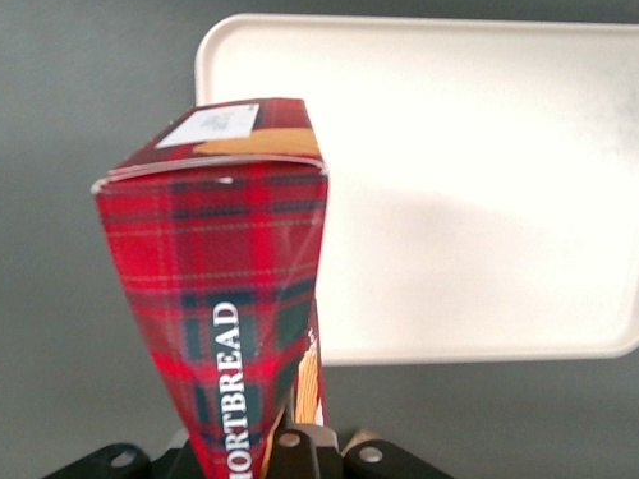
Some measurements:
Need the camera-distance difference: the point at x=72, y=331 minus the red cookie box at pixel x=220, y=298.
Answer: 31.2 centimeters farther.
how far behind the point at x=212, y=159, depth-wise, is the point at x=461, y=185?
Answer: About 31.5 centimeters further away.
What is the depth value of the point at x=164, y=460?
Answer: 11.5 centimeters, roughly.
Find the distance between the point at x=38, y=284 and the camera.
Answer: The camera is 37.8 centimeters from the point at x=38, y=284.
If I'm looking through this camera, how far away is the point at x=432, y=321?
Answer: That's 41.9 centimeters.
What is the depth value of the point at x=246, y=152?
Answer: About 7.8 centimeters.
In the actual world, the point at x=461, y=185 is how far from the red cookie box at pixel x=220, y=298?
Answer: Somewhere around 34.1 centimeters.
